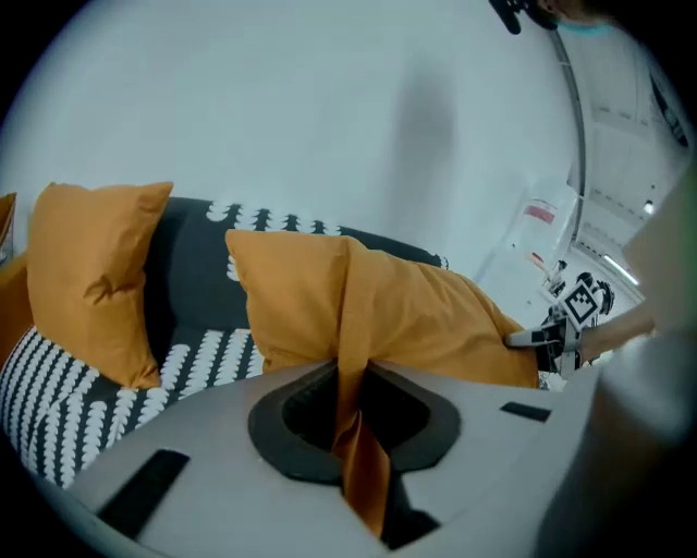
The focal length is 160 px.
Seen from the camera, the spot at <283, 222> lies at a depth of 34.7 cm.
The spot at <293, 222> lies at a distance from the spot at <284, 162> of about 13.6 cm.
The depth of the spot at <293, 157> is 30.3 cm.
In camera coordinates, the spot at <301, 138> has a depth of 28.6 cm.
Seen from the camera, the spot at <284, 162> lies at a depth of 30.4 cm.
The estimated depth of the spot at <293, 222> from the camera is 35.8 cm.
